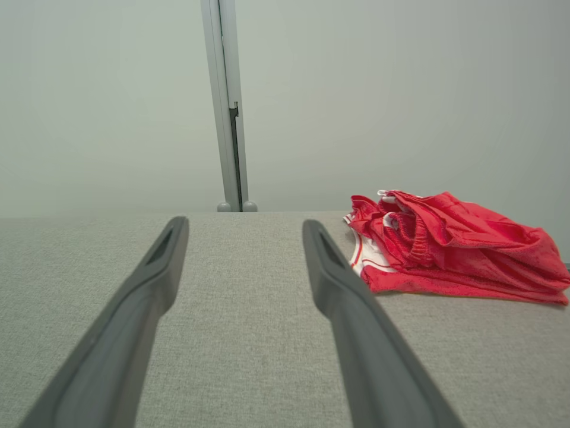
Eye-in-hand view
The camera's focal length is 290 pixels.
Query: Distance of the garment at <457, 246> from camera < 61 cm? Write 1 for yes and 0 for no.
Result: 1
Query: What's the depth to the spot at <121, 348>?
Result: 5.9 cm
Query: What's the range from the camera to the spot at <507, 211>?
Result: 78.6 cm
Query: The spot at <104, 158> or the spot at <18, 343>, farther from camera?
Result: the spot at <104, 158>
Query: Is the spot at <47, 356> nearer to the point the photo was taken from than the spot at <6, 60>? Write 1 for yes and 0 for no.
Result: 1
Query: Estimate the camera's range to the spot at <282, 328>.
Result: 27.0 cm
